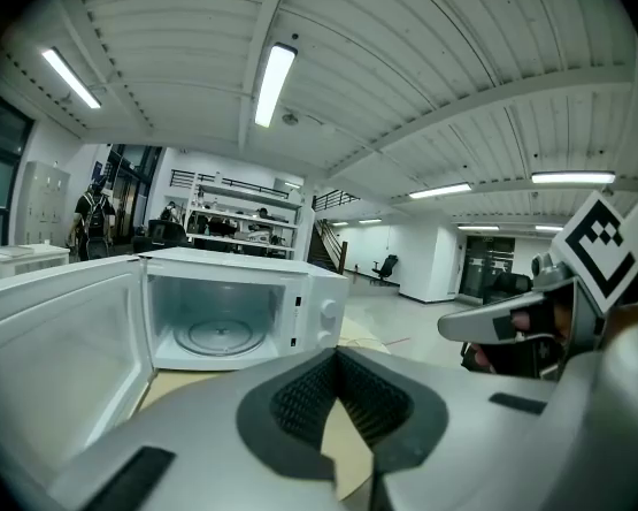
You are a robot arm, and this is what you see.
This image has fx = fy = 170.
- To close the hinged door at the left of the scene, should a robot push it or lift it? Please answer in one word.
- Push
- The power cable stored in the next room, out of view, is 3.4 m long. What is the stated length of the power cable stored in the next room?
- 3.4 m
- i need the depth for the microwave at pixel 239,312
No need to be exact. Answer in a sentence.
- The microwave at pixel 239,312 has a depth from the camera of 2 ft.
- What margin of depth does pixel 273,344 have over pixel 487,310? No need to be exact. Answer in a sentence.
- The front-to-back separation from pixel 487,310 back to pixel 273,344 is 1 ft.
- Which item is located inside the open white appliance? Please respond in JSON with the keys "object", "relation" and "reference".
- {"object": "round glass turntable plate", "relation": "in", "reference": "microwave"}
- distance from the microwave at pixel 239,312 to pixel 417,254? No need to be exact. Answer in a sentence.
- The 3D distance between the microwave at pixel 239,312 and pixel 417,254 comes to 18 ft.
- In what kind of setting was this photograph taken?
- A large indoor workspace
